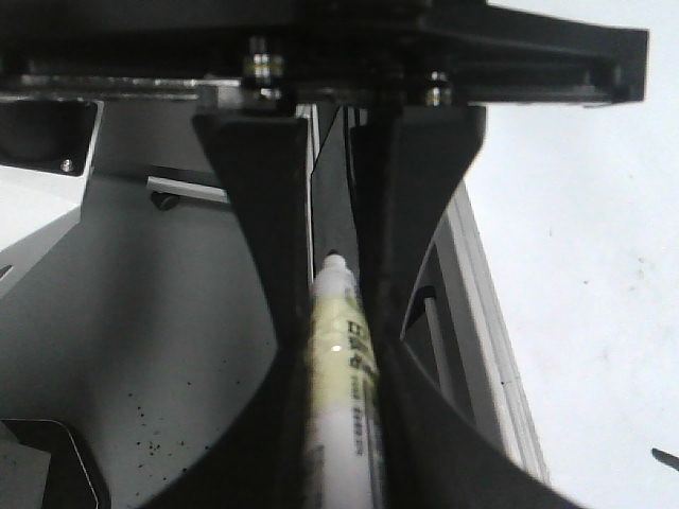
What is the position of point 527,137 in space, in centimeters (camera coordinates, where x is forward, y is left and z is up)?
(38.9, -13.7, 7.9)

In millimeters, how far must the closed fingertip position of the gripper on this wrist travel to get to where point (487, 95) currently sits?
77

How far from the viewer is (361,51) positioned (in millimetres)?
115

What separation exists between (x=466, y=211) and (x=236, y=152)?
28.7 cm

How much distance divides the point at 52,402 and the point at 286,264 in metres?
1.041

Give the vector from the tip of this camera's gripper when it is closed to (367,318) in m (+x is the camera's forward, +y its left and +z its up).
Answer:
(0.009, -0.005, 0.014)

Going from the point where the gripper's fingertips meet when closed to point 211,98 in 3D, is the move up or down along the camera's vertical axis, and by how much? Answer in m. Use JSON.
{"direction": "up", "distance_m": 0.062}

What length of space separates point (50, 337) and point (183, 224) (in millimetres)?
393

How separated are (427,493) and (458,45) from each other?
0.301ft

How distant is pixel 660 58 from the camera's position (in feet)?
1.235

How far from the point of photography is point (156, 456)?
0.985 meters

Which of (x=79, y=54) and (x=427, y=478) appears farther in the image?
(x=79, y=54)

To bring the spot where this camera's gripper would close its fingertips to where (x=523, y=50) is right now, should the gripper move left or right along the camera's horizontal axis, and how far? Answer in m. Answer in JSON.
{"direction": "right", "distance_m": 0.041}

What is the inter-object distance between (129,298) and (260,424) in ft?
3.806

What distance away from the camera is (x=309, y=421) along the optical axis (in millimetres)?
92

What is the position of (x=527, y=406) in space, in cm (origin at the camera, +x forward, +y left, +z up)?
(29.7, -10.4, -9.3)

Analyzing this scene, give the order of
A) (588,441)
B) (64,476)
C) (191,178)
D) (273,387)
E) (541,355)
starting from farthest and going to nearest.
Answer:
1. (191,178)
2. (64,476)
3. (541,355)
4. (588,441)
5. (273,387)

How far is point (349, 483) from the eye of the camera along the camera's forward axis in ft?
0.268

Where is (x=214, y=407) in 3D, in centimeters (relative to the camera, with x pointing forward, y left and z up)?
(107.8, 26.7, -33.9)

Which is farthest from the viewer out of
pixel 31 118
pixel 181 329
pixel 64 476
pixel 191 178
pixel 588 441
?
pixel 191 178

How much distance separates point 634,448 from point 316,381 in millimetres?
242

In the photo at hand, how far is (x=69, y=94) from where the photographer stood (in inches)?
4.70

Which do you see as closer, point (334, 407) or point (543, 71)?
point (334, 407)

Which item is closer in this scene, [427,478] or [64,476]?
[427,478]

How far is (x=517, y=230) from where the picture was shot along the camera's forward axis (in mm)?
354

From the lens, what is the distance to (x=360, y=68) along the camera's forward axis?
12.0cm

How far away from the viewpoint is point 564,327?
31.1cm
